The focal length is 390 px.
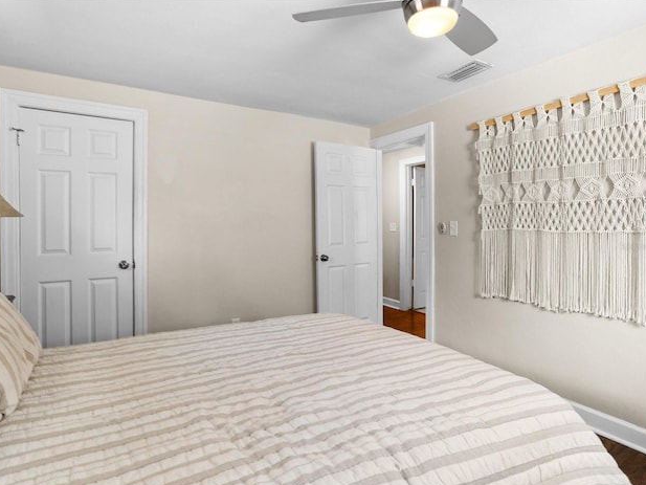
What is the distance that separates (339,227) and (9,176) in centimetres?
257

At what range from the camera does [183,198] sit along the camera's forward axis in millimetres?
3159

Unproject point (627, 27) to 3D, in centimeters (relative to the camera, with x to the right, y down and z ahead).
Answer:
(166, -117, 210)

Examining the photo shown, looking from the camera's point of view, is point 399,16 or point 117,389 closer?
point 117,389

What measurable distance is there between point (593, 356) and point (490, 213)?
3.68ft

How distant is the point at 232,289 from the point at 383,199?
300 centimetres

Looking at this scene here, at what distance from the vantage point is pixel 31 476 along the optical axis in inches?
31.3

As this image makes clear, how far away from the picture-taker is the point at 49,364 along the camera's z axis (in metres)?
1.48

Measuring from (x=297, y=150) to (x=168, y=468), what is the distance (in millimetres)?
3178

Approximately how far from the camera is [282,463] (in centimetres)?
86

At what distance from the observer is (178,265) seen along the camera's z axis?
314 centimetres

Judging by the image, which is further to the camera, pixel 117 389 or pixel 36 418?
pixel 117 389

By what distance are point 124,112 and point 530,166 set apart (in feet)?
9.67

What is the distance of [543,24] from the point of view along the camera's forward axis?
6.75 ft

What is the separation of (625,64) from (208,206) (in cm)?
296

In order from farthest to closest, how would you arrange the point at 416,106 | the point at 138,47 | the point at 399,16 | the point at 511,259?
the point at 416,106 → the point at 511,259 → the point at 138,47 → the point at 399,16

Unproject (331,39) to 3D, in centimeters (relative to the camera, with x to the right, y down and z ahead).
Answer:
(5, -116, 220)

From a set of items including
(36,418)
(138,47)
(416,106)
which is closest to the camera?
(36,418)

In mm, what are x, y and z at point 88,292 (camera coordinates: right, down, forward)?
(-1723, 370, 2838)

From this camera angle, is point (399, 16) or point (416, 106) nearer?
point (399, 16)

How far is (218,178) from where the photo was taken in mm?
3304

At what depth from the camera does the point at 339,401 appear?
1.16 m

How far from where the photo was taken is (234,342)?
1772mm
